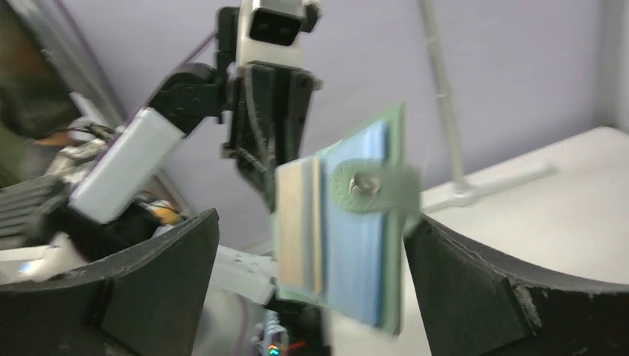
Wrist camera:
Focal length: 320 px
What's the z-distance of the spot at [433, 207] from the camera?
70.5cm
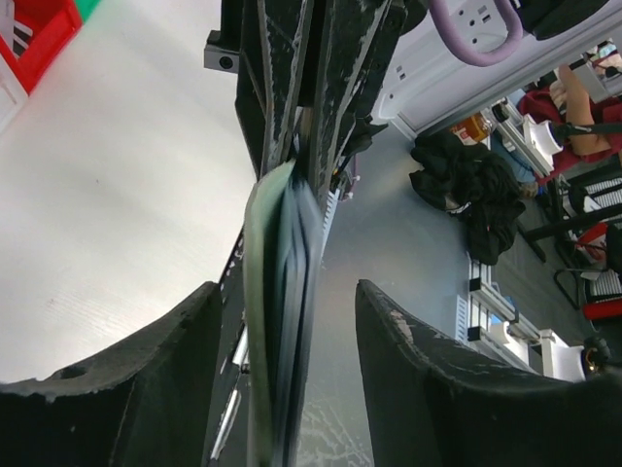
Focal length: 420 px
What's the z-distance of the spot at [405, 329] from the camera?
9.9cm
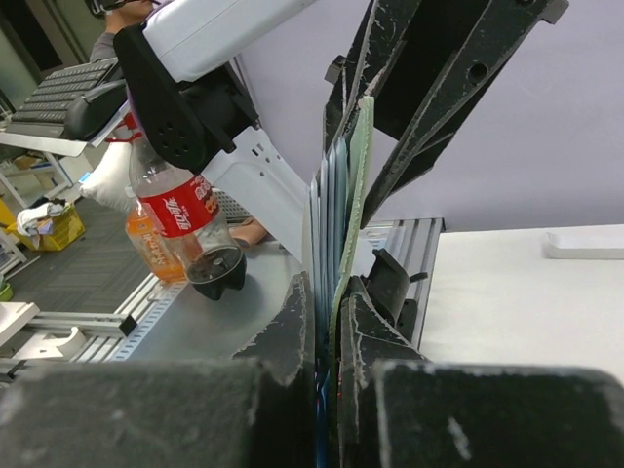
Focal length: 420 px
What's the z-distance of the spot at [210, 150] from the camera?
39.2cm
